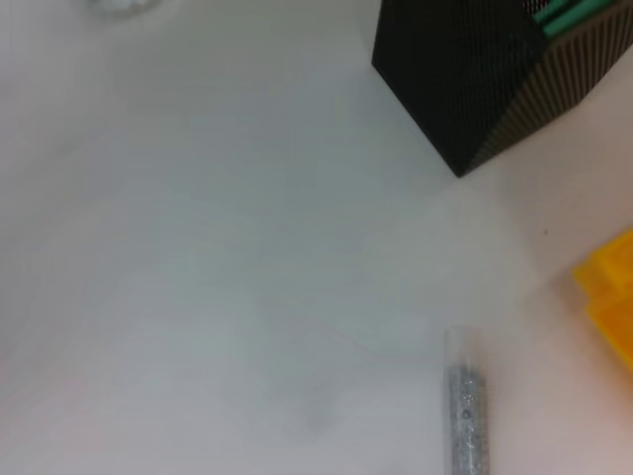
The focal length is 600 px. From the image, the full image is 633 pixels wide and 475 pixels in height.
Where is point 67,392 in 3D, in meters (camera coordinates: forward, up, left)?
(0.246, -0.062, 0.104)

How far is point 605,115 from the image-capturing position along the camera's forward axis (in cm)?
27.7

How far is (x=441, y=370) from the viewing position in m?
0.248

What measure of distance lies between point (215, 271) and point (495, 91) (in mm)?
134

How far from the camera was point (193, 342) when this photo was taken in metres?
0.251

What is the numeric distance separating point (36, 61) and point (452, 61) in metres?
0.194

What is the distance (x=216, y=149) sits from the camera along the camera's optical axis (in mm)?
272

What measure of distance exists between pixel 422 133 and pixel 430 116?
0.018 metres

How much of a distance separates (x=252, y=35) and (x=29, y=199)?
0.415 ft

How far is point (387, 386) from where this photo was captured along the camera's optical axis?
24.6cm

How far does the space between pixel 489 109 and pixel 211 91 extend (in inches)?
5.16

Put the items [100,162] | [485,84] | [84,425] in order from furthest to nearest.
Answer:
[100,162], [84,425], [485,84]

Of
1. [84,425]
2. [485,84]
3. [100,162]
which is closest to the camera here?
[485,84]

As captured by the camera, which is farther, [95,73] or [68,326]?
[95,73]

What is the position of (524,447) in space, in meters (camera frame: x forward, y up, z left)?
(0.240, -0.083, -0.080)

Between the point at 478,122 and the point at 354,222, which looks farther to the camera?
the point at 354,222

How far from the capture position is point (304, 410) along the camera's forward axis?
244 mm

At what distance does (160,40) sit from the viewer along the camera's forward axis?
28.7cm

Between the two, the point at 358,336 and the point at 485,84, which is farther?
the point at 358,336

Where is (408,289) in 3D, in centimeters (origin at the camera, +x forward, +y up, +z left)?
(25.6, -2.2, -3.7)

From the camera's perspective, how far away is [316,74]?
0.925 ft

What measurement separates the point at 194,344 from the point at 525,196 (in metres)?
0.158

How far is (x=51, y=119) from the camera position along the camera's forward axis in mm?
276
